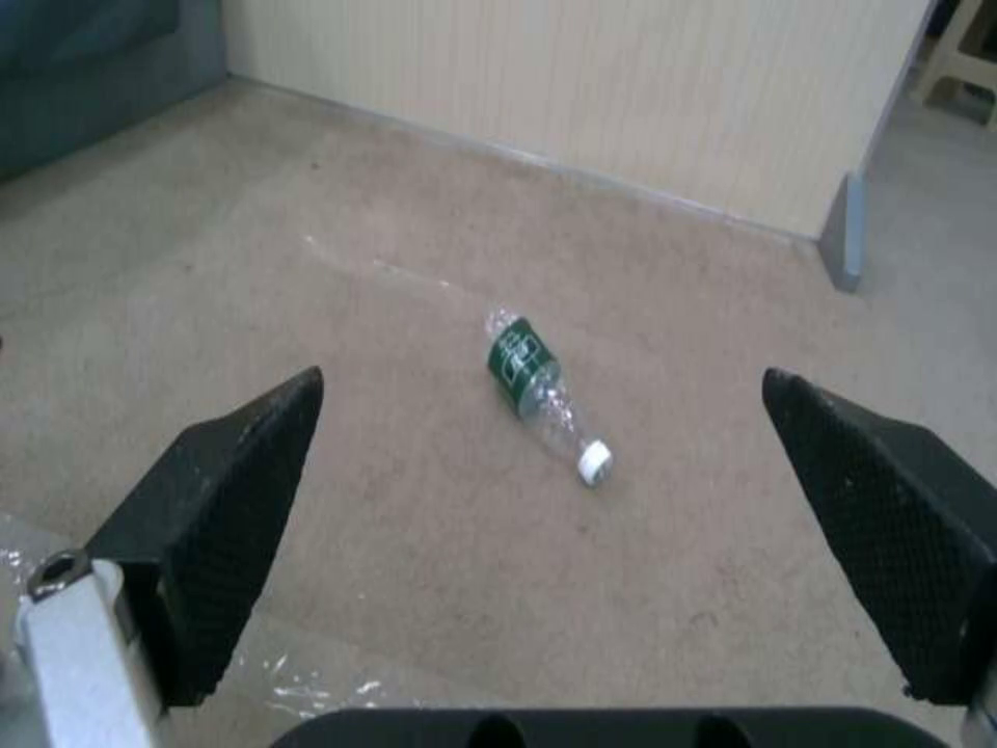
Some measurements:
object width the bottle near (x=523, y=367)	5.1 centimeters
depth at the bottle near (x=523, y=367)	49.5 centimeters
